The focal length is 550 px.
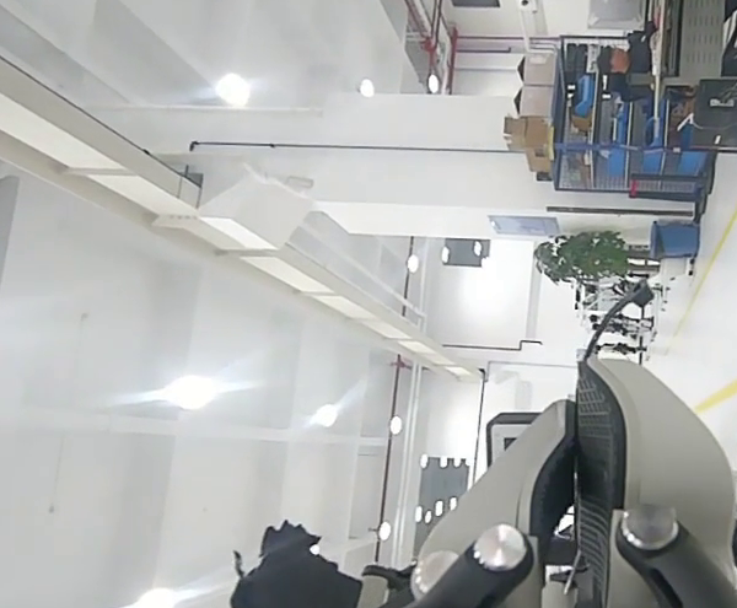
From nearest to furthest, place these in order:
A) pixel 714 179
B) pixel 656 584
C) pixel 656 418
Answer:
pixel 656 584
pixel 656 418
pixel 714 179

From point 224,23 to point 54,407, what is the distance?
3.772 meters

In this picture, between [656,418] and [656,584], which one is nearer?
[656,584]

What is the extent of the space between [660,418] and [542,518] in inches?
1.17

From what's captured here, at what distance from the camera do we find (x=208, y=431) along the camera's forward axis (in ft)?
21.107

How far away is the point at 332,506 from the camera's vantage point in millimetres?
7523

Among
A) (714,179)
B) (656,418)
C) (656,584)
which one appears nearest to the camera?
(656,584)

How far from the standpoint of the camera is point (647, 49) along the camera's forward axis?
3.895 m

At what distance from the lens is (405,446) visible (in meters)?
8.387

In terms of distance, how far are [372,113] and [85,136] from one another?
7.295ft

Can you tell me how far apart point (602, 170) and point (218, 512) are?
517.9 centimetres

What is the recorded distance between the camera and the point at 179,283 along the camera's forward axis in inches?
255.08

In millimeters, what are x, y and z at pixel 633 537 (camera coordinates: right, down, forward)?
(39, 36, 73)

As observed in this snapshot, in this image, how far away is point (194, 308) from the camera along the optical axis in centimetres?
653.9

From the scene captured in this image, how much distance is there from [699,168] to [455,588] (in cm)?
521.5

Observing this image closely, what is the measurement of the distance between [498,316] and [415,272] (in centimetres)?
143.8

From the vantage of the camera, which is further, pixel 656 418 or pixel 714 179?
pixel 714 179

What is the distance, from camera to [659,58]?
11.540 ft

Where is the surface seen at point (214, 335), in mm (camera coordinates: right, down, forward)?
(-1457, 399, 6665)

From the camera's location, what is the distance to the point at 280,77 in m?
6.985

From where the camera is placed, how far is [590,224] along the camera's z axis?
5286 millimetres

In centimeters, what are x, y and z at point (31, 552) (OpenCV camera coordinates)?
(-245.5, 200.0, 522.1)
